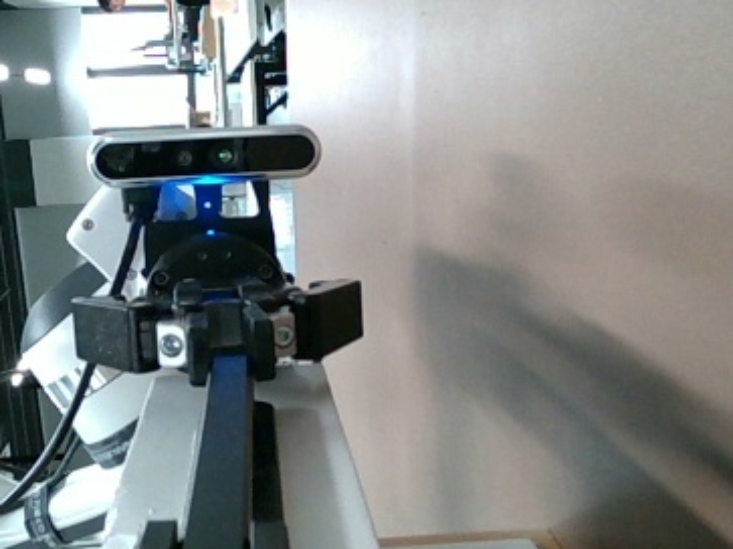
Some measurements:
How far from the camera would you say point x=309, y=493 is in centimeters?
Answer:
about 23.0 centimetres
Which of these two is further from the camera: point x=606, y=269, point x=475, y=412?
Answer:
point x=475, y=412
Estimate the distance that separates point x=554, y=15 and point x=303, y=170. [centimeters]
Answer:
about 13.6 centimetres
